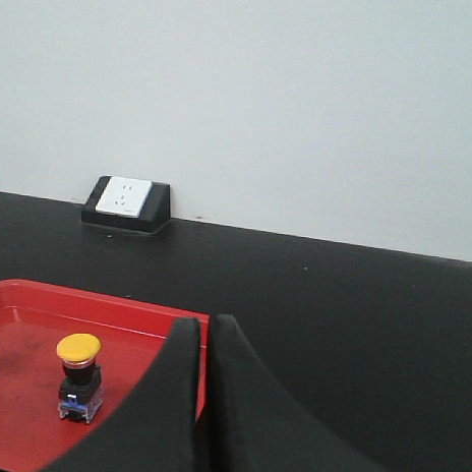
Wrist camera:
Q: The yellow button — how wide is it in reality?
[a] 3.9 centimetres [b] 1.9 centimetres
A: a
